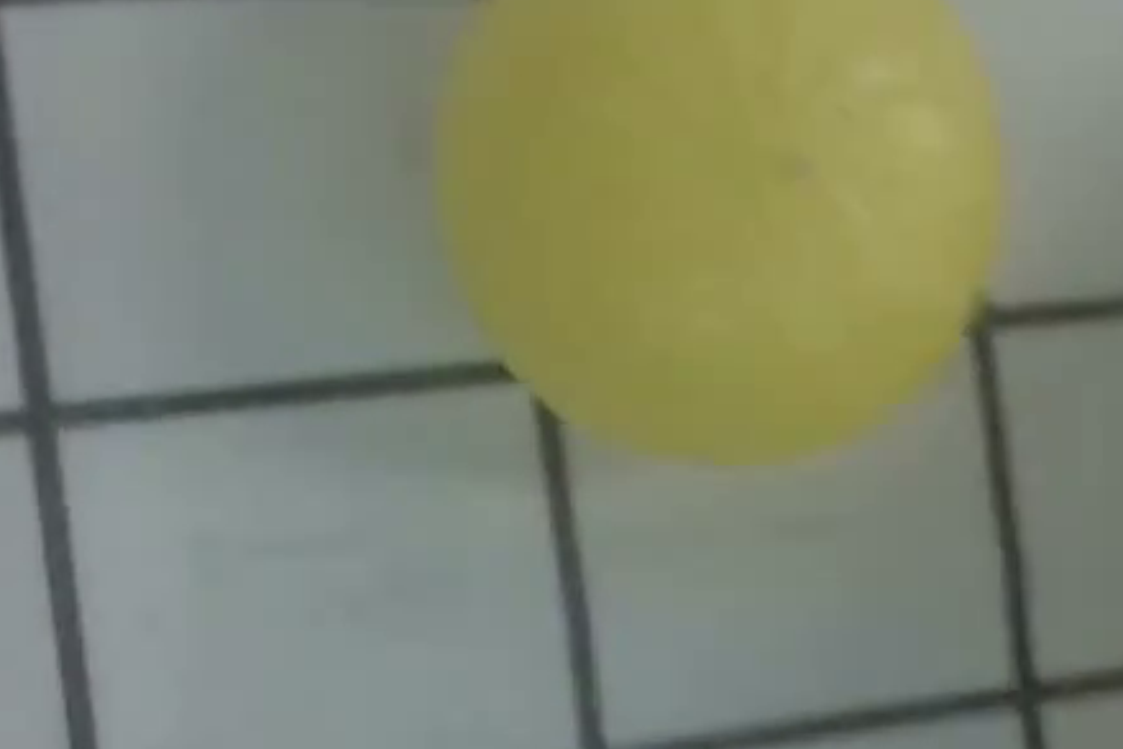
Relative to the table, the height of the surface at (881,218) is 3.8cm.
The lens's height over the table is 24.5cm.
